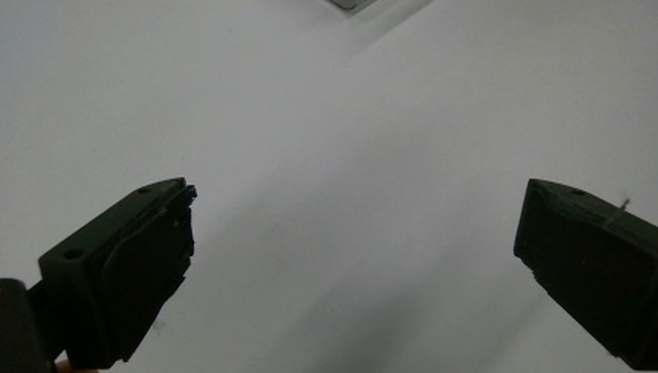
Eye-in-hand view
Q1. Give the depth of pixel column 294, row 25 relative to the camera. Use cm. Format: JSON
A1. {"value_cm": 21.6}

Q2. Which has the larger distance to the camera, pixel column 567, row 269 or pixel column 469, row 184? Format: JSON
A2. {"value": "pixel column 469, row 184"}

Q3. need distance pixel column 469, row 184 to pixel column 368, row 36
Use cm. Format: JSON
A3. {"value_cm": 11.0}

Q4. Depth to pixel column 331, row 120, please. Use cm. Format: JSON
A4. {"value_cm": 18.1}

Q5. What is the depth value of pixel column 398, row 302 in cm? Format: JSON
A5. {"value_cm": 13.9}

Q6. Pixel column 368, row 36 is how far from the camera in cm? Format: JSON
A6. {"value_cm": 20.6}

Q7. Pixel column 436, row 48 closer than 30 centimeters to the lens? Format: JSON
A7. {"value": true}

Q8. Next, the distance between pixel column 567, row 269 and pixel column 294, row 25. Use cm. Format: JSON
A8. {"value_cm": 20.2}

